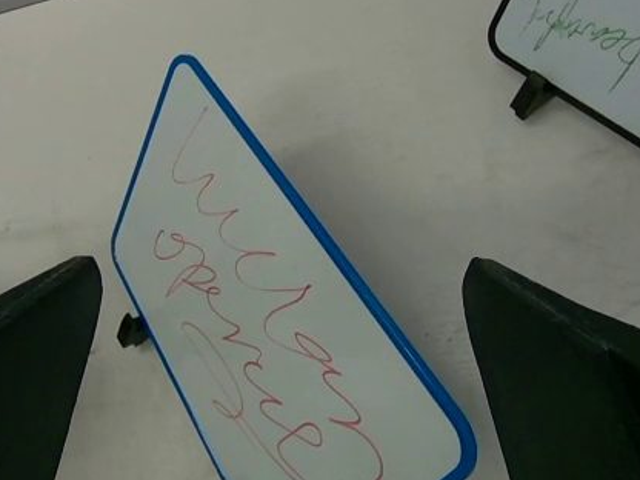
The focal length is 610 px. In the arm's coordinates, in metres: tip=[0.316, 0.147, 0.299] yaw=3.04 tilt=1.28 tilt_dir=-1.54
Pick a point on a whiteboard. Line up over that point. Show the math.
Whiteboard: pixel (334, 437)
Going straight down, the gripper lands at: (398, 338)
Offset right in the image ≈ -0.047 m
Offset up in the image ≈ -0.043 m
Image right, in the arm's axes = (cos(yaw), sin(yaw)) = (cos(3.04), sin(3.04)) = (-0.995, 0.101)
Image up, in the arm's axes = (-sin(yaw), cos(yaw)) = (-0.101, -0.995)
Move = offset right × image right + offset up × image up = -0.047 × (-0.995, 0.101) + (-0.043) × (-0.101, -0.995) = (0.051, 0.038) m
New position = tip + move = (0.316, 0.147) + (0.051, 0.038) = (0.367, 0.185) m
Distance to move = √(0.051² + 0.038²) = 0.064 m
Lined up before the move (within 0.02 m)? 0.064 ≥ 0.02, so no
